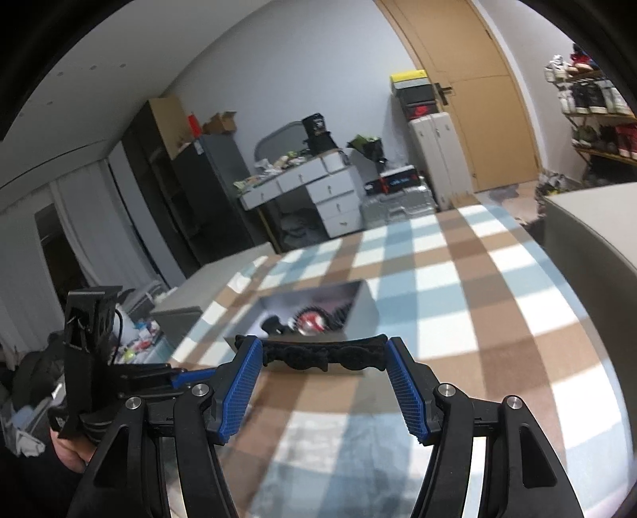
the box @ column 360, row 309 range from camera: 264 mm
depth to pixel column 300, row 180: 1740 mm
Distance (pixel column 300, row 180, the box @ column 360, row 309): 1674 mm
